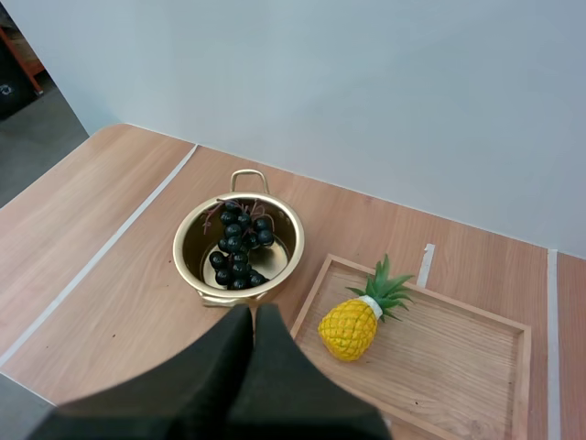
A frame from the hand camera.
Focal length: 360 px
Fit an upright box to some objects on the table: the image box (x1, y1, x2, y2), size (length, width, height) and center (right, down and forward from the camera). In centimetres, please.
1. gold metal pot: [173, 170, 304, 307]; [16.2, 16.0, 8.2]; [-6.6, 4.4, 47.4] cm

